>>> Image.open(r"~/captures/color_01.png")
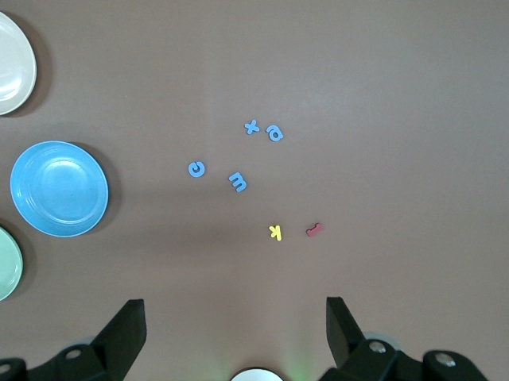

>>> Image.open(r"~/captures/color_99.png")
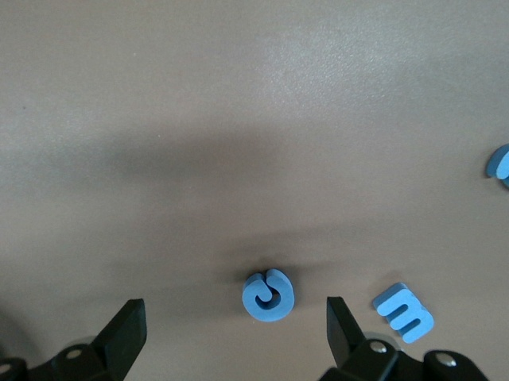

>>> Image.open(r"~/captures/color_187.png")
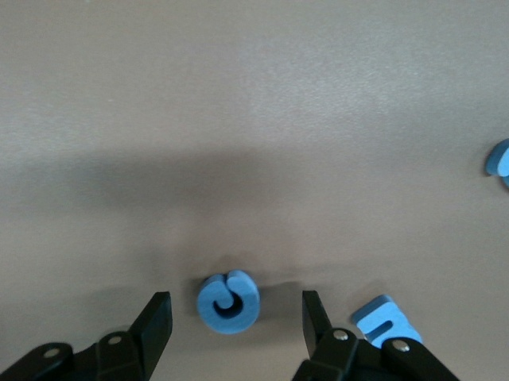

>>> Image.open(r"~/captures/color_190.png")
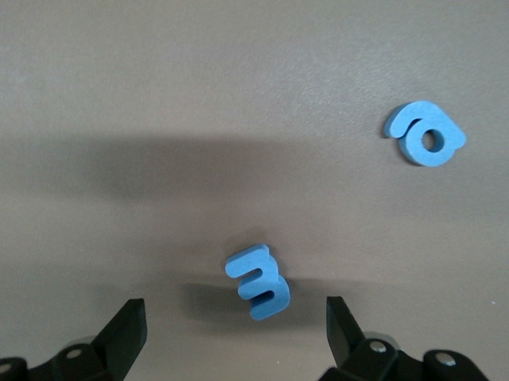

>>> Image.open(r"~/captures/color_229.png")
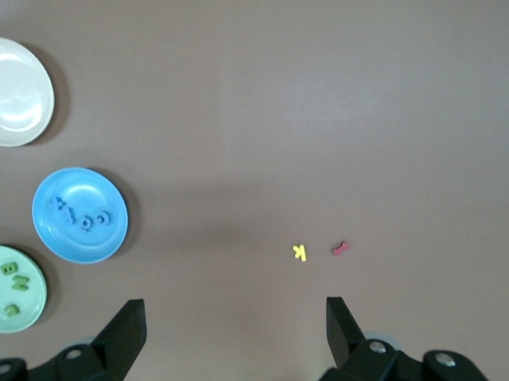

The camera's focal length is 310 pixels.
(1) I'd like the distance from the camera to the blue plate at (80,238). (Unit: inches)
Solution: 25.3
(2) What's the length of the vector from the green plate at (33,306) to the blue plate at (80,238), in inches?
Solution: 7.9
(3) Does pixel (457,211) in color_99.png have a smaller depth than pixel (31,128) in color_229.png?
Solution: Yes.
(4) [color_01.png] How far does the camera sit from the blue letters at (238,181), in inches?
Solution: 24.9
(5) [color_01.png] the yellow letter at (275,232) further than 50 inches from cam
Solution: No.
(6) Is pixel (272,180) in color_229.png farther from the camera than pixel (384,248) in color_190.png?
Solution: Yes.
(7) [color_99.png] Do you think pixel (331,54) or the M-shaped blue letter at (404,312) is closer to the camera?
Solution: pixel (331,54)
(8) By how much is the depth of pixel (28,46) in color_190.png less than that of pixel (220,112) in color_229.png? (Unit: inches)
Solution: 17.6
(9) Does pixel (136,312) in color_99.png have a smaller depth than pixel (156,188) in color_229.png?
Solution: Yes.
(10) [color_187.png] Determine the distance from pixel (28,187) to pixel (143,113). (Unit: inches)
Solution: 2.8
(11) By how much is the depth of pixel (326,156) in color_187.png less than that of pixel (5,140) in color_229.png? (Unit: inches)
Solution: 18.0
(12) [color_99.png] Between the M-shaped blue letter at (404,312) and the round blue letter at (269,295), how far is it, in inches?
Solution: 3.4
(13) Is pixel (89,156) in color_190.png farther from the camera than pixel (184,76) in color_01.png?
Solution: No.
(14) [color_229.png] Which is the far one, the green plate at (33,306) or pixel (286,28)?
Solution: green plate at (33,306)
